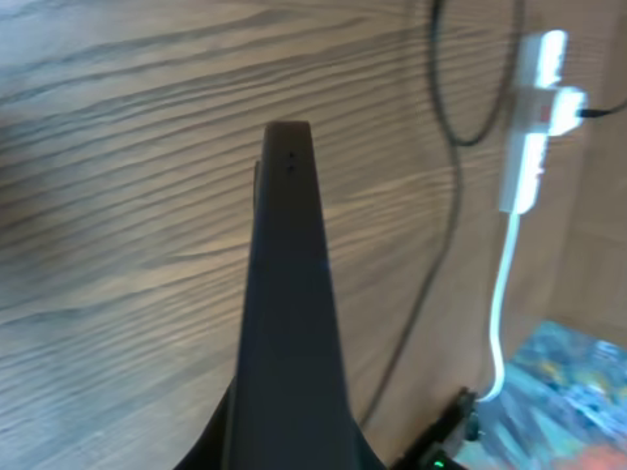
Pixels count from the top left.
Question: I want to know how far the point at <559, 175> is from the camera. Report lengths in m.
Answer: 0.722

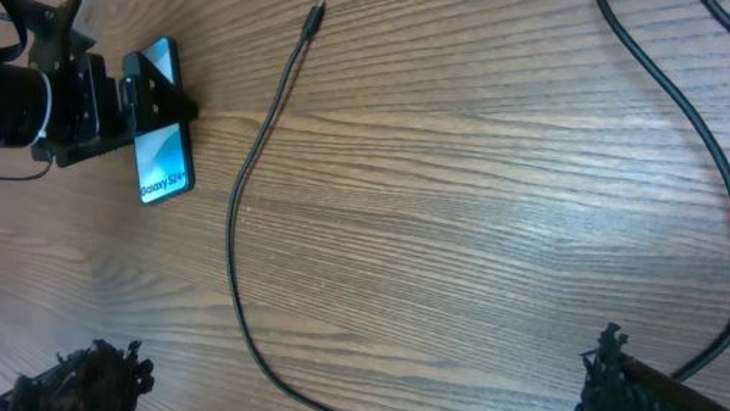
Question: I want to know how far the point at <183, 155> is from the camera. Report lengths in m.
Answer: 0.433

